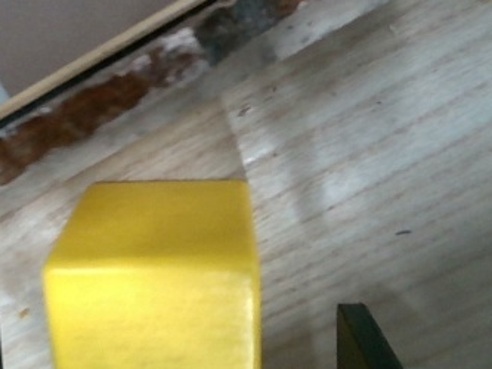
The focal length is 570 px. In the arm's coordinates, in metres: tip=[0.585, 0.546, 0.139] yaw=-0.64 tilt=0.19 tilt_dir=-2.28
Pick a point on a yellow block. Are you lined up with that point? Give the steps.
Yellow block: pixel (152, 266)
Where the gripper would land: (170, 315)
Error right in the image ≈ -0.001 m
Error up in the image ≈ 0.034 m
Image right, in the arm's axes = (cos(yaw), sin(yaw)) = (cos(-0.64), sin(-0.64)) = (0.802, -0.597)
Image up, in the arm's axes = (-sin(yaw), cos(yaw)) = (0.597, 0.802)
Move = error right · image right + error up · image up = -0.001 · (0.802, -0.597) + 0.034 · (0.597, 0.802) = (0.019, 0.028) m
Goal = tip + move = (0.585, 0.546) + (0.019, 0.028) = (0.604, 0.574) m
Distance to move = √(0.019² + 0.028²) = 0.034 m
Lined up (within 0.02 m)? 0.034 ≥ 0.02, so no
